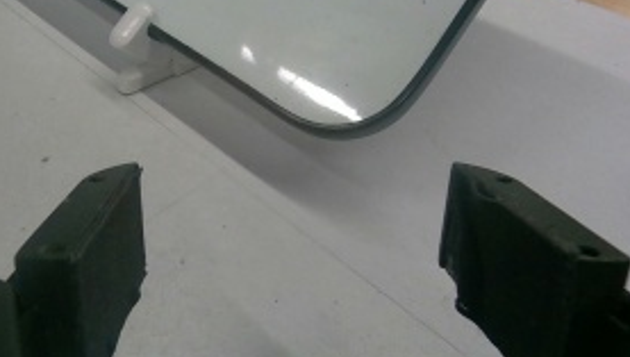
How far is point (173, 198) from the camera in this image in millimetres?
181

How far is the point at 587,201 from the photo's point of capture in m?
0.222

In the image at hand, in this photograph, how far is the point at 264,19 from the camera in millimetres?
188

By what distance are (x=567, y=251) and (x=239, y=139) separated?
6.02 inches

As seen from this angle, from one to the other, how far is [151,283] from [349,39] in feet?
0.353

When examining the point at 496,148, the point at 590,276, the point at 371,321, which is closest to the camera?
the point at 590,276

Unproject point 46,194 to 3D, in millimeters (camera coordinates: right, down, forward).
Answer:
(-98, 6, 170)

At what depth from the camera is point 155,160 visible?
19.2 cm

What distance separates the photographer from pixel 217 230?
174 mm

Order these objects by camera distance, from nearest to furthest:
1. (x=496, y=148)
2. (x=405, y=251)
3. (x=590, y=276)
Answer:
(x=590, y=276) < (x=405, y=251) < (x=496, y=148)

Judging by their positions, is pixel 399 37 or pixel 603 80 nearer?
pixel 399 37

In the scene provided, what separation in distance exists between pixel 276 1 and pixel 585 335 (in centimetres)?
15.4

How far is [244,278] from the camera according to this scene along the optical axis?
0.163 m

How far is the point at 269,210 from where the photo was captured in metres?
0.185

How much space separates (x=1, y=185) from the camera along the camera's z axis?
16.9cm

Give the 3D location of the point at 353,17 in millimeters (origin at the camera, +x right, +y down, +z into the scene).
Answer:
(13, -58, 178)

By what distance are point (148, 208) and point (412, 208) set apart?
0.331 ft

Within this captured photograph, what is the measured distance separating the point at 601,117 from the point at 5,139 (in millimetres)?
281

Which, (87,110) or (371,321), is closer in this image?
(371,321)

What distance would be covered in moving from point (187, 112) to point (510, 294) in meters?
0.165

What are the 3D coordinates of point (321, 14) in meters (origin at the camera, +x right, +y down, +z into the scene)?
(0.002, -0.060, 0.182)

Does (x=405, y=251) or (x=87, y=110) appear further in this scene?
(x=87, y=110)

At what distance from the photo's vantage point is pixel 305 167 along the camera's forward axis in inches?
8.04
